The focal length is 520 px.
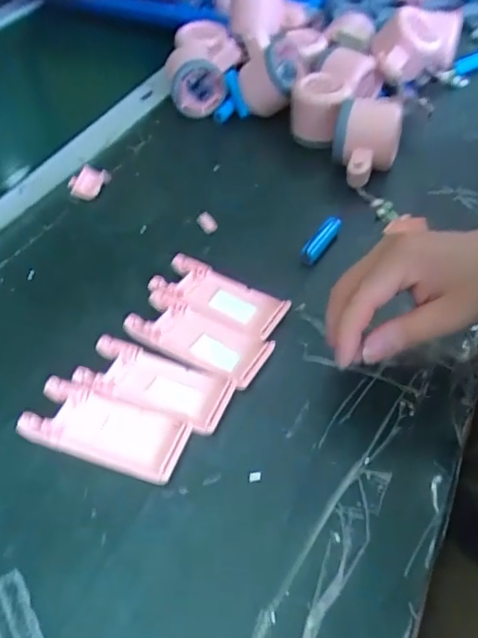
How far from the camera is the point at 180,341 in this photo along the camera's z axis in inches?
14.65

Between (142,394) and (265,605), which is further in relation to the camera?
(142,394)

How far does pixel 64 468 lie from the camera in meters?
0.32

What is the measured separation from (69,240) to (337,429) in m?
0.28

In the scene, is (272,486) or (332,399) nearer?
(272,486)

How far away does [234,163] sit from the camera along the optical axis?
51.9cm

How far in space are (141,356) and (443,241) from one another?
0.686 ft

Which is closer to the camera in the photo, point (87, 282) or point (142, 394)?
point (142, 394)

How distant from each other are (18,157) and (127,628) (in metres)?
1.01

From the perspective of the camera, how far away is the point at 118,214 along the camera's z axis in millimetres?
492

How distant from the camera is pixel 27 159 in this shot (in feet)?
3.43

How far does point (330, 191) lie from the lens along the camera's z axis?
464 millimetres

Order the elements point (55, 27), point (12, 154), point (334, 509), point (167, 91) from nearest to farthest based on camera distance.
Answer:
point (334, 509) → point (167, 91) → point (55, 27) → point (12, 154)

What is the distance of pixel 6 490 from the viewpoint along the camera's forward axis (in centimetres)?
31.0

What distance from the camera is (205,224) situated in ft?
1.52

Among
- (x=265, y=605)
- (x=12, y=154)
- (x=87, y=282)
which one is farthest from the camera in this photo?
(x=12, y=154)

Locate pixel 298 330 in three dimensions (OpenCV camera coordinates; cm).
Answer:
(4.4, 0.9, 38.2)

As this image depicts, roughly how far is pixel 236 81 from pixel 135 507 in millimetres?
462

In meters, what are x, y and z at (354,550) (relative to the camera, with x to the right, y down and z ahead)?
(0.062, 0.124, 0.275)

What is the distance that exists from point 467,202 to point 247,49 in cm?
28.0

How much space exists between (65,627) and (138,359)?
6.50 inches

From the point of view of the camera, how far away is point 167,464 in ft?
1.00

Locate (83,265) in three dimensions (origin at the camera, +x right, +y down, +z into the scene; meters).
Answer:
(-0.131, -0.045, 0.445)
